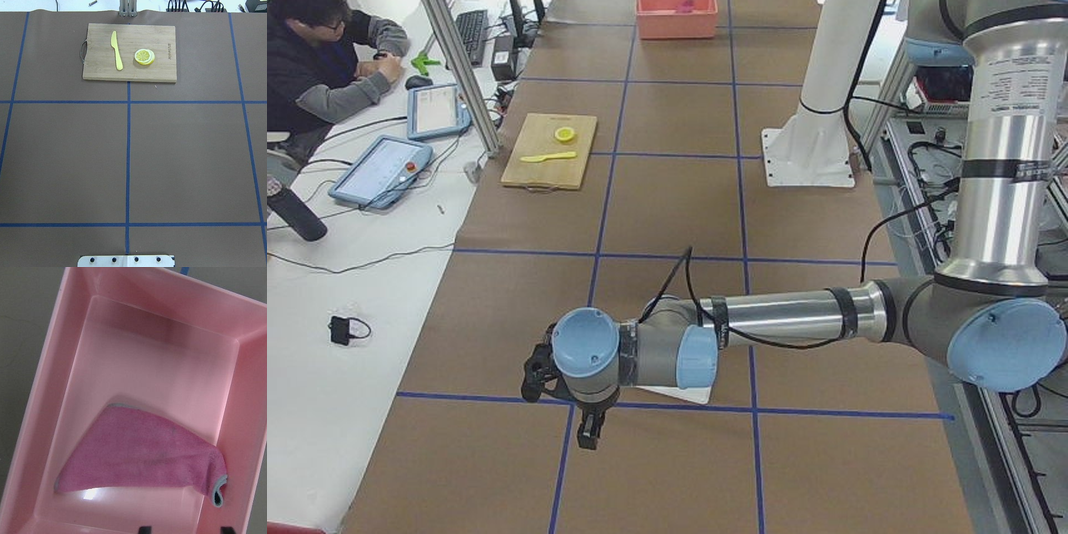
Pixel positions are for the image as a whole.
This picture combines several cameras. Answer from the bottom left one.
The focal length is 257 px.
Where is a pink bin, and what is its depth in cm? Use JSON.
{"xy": [254, 406], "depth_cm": 31.3}
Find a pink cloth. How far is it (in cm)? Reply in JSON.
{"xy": [141, 459], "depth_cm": 34.0}
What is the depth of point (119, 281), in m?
0.30
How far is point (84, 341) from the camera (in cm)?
34.2
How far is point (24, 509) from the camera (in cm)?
29.0
